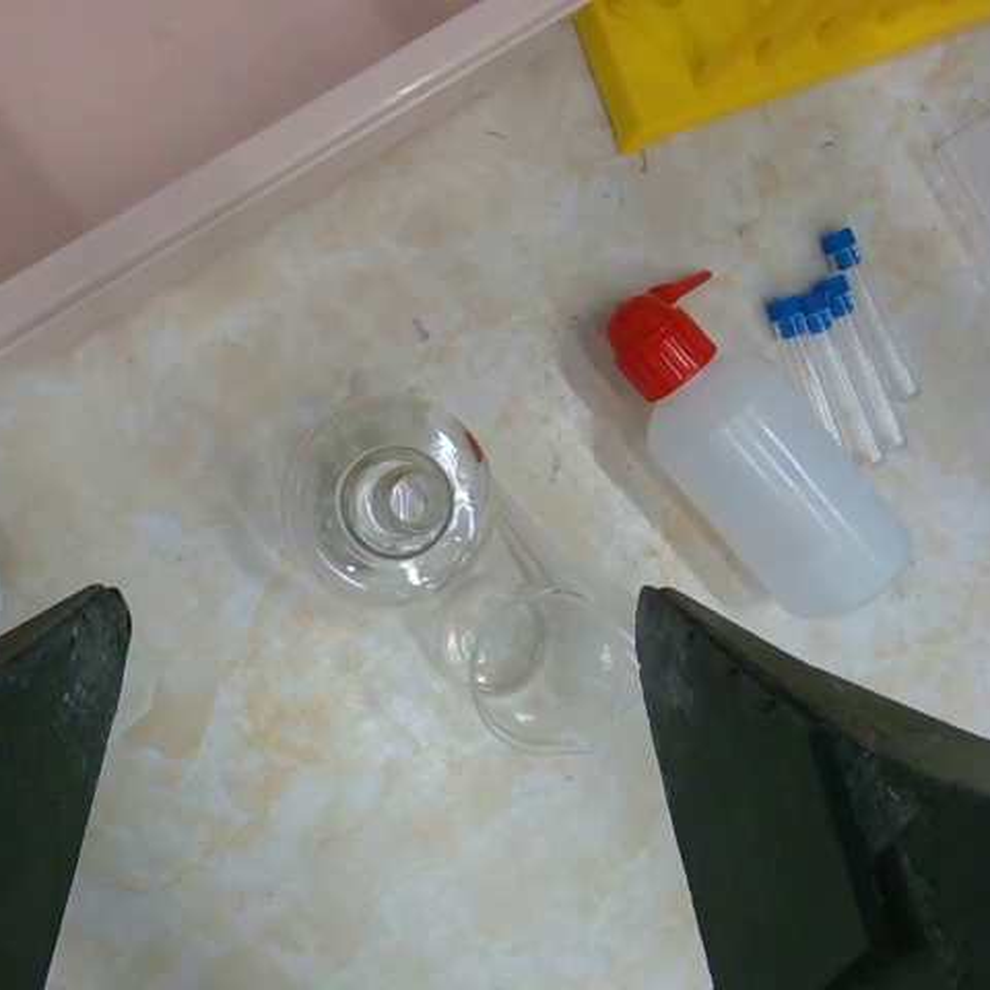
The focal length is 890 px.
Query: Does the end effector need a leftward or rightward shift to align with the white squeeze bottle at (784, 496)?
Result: Right
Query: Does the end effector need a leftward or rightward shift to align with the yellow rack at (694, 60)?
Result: Right
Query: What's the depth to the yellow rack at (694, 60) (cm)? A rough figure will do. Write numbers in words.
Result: Thirty-eight centimetres
